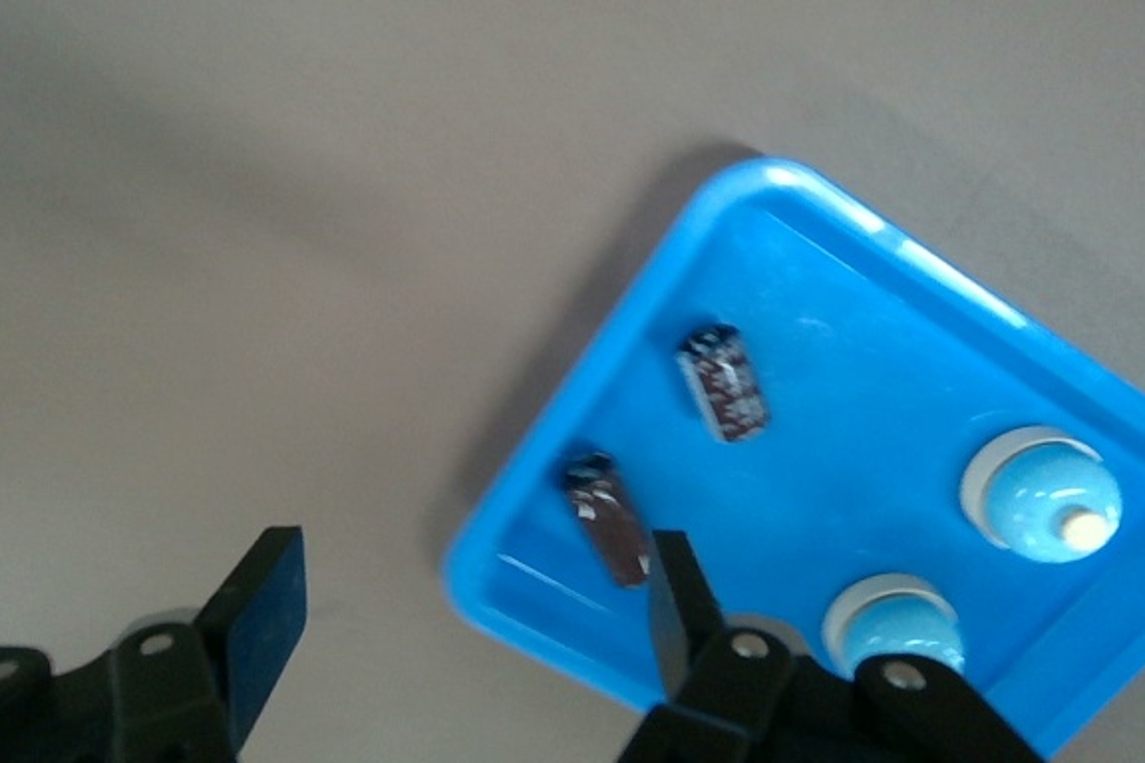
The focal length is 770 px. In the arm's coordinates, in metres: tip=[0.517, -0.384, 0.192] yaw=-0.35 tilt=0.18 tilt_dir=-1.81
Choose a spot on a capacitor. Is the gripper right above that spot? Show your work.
Capacitor: at (611, 517)
Going straight down, the gripper lands at: (491, 317)
Error right in the picture ≈ 0.053 m
Error up in the picture ≈ -0.093 m
Picture right, in the arm's axes = (cos(yaw), sin(yaw)) = (cos(-0.35), sin(-0.35)) = (0.939, -0.343)
Picture up, in the arm's axes = (-sin(yaw), cos(yaw)) = (0.343, 0.939)
Move = error right × picture right + error up × picture up = 0.053 × (0.939, -0.343) + (-0.093) × (0.343, 0.939) = (0.018, -0.106) m
Target = tip + move = (0.517, -0.384) + (0.018, -0.106) = (0.535, -0.490) m
Length of the move = √(0.018² + (-0.106)²) = 0.108 m
Lined up (within 0.02 m)? 0.108 ≥ 0.02, so no
